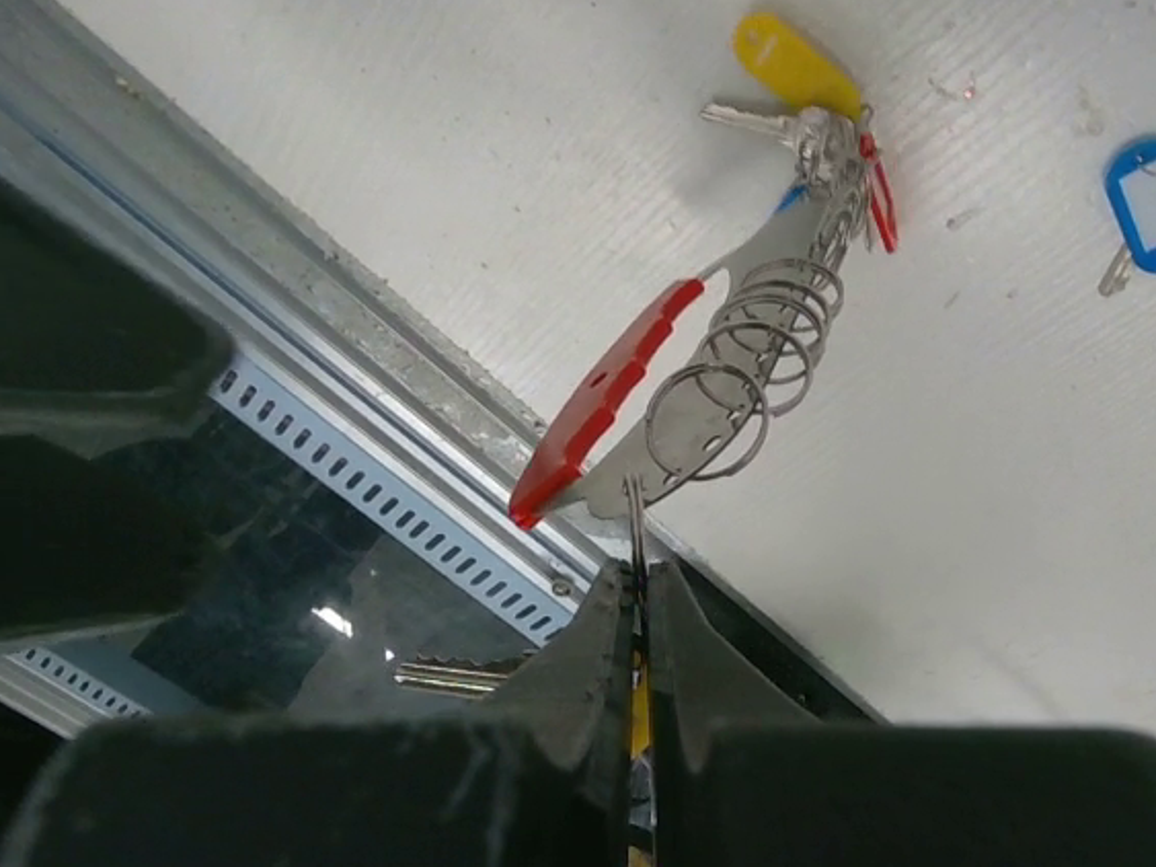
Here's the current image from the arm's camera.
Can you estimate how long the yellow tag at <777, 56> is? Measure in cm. I'd say 4.8 centimeters.
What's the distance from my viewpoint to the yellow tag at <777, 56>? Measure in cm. 25.7 centimeters or so.
